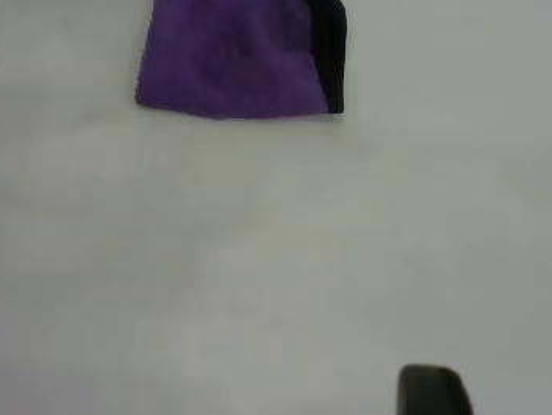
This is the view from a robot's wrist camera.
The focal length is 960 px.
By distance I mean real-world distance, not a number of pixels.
How far is the spot at pixel (450, 16) away from the spot at pixel (270, 333)?
0.243 meters
What is the true 3D distance from the spot at pixel (514, 210) to the spot at pixel (302, 385)?
0.158 meters
What's the camera depth reading for the spot at pixel (125, 357)?
0.485 meters
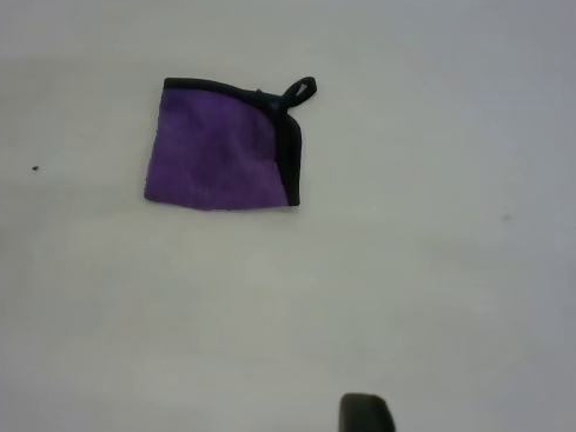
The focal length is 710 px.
How far is the spot at pixel (18, 180) away from the spot at pixel (223, 44)?
0.224 meters
What is the true 3D distance from the spot at pixel (210, 160) to the spot at pixel (97, 146)?
0.095 meters
What's the camera depth reading for the spot at pixel (97, 146)?
0.581 meters
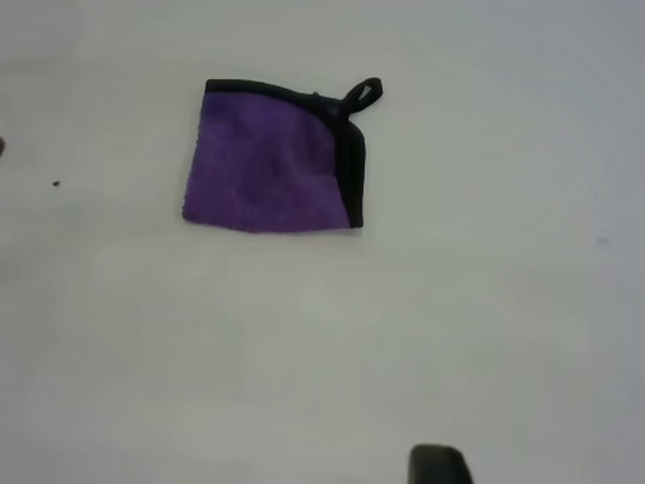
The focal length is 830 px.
How far is the spot at pixel (581, 483) away from the spot at pixel (152, 454)?
0.246 meters
What is the true 3D distance from the spot at pixel (584, 138) to the spot at pixel (429, 234)?
0.149 meters
What's the camera depth reading for the spot at pixel (429, 234)?
0.567 meters
